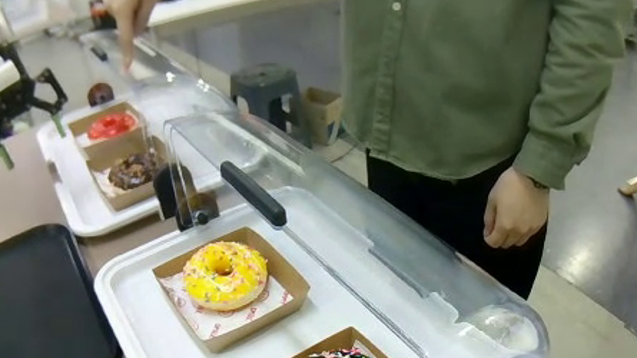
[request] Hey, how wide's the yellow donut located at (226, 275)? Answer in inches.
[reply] 3.6
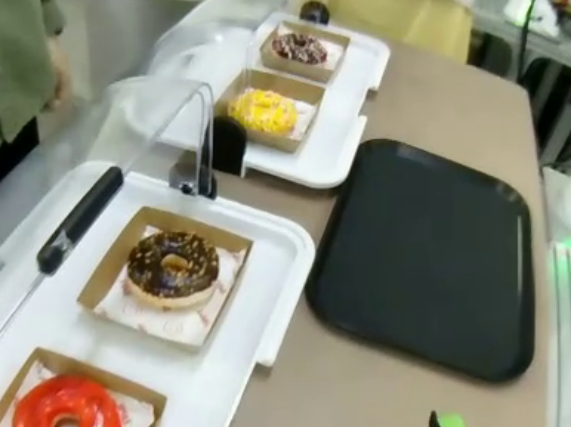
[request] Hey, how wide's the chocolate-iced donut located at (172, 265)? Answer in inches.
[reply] 3.5
